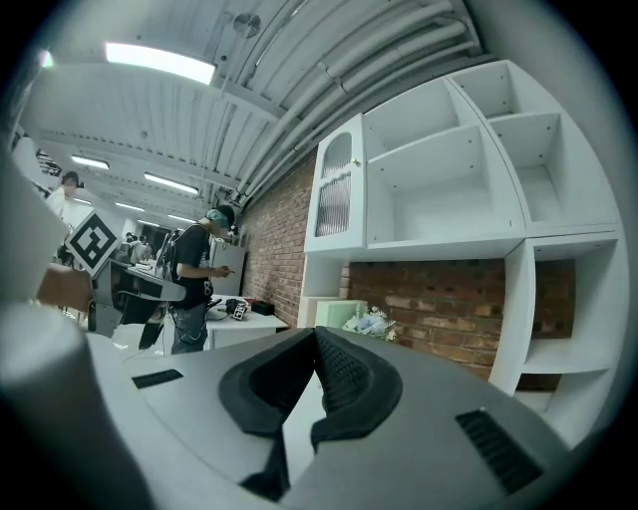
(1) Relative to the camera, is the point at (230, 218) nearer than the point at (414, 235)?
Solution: no
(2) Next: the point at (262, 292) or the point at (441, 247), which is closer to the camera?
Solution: the point at (441, 247)
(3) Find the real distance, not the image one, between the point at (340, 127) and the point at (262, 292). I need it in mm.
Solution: 1718 mm
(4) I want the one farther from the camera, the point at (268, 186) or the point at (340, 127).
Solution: the point at (268, 186)
